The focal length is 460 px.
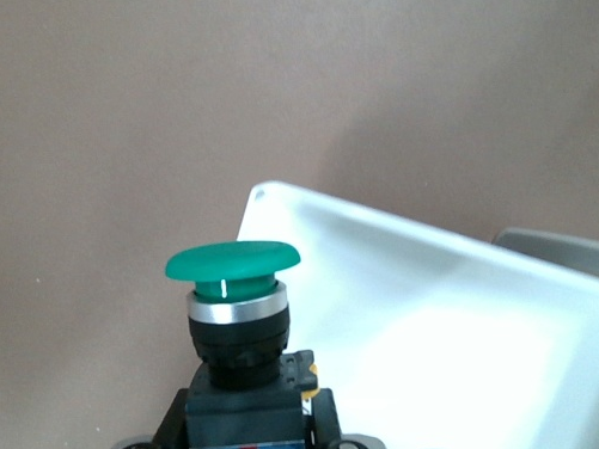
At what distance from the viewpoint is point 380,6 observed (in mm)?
282

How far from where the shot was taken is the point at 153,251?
295mm

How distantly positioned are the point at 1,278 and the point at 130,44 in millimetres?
173

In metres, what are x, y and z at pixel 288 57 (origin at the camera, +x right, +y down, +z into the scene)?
(-0.007, -0.101, 0.284)

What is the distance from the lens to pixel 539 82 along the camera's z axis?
0.290 meters

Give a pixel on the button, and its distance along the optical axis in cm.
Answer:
[231, 313], 12.2 cm

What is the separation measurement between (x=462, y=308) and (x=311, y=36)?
18.1 centimetres

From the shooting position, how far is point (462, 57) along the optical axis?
0.287m

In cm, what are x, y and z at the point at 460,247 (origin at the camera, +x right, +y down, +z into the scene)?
(7.2, 1.1, 20.7)

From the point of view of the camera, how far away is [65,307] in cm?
29.7

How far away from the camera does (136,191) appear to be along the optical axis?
29.0cm

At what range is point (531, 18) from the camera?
0.285 metres

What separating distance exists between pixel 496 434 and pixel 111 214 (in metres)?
0.250

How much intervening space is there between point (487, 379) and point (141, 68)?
258mm

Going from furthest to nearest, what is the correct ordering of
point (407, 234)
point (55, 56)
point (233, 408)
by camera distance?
point (55, 56) → point (407, 234) → point (233, 408)

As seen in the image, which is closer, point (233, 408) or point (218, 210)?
point (233, 408)

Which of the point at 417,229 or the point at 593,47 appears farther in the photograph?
the point at 593,47

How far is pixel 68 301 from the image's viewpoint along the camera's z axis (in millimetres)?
297
